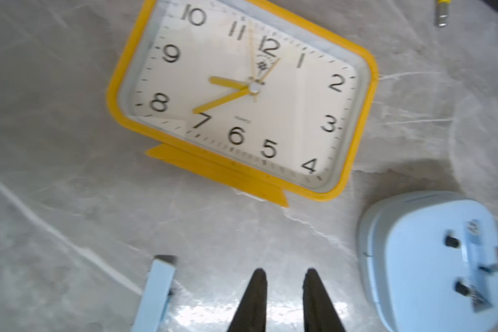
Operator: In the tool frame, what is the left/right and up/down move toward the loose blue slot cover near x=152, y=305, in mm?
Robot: 90 mm left, 79 mm down
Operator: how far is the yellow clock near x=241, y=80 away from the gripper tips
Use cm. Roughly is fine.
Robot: 11 cm
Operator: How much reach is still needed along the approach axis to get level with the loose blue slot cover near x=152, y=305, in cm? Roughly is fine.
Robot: 4 cm
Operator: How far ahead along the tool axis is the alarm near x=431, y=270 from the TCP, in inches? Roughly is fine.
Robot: 2 in
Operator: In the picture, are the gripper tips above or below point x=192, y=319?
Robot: Above
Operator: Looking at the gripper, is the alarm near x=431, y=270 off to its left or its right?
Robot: Right
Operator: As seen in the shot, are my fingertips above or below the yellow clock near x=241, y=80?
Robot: Below
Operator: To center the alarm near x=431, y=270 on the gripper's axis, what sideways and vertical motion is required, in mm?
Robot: 98 mm right, 55 mm down
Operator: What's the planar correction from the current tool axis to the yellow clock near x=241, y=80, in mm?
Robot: 27 mm left, 51 mm up
